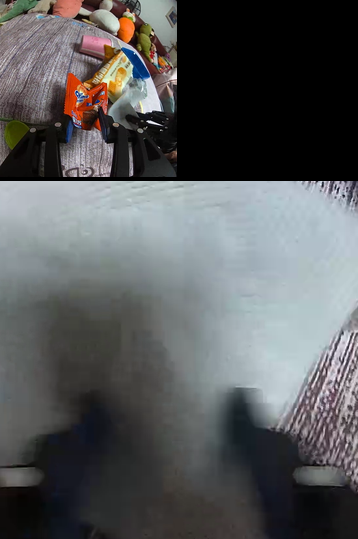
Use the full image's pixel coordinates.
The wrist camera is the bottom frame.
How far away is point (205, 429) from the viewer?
0.12m

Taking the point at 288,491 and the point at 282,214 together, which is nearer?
the point at 288,491

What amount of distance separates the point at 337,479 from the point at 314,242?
0.229 feet

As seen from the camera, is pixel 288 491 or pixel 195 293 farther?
pixel 195 293

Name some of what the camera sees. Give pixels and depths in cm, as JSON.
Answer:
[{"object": "white paper towel", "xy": [141, 273], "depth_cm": 11.3}]

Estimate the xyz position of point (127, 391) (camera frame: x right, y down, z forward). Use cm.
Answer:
(-1.5, 1.0, 11.8)

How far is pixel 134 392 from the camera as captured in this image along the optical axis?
0.12 m

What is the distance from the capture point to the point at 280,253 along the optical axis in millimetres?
112

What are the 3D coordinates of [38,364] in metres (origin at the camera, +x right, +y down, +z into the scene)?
(-0.043, 0.002, 0.118)

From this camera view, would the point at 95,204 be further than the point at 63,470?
Yes

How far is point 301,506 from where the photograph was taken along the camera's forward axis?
74mm

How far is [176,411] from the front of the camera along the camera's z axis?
0.12 meters

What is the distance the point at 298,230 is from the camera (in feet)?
0.36

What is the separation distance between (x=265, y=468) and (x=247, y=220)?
0.227 ft

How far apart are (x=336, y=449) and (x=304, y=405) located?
0.062ft

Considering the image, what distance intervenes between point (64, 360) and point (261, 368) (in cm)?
6.0

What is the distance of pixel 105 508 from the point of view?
119 millimetres

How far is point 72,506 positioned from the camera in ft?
0.25
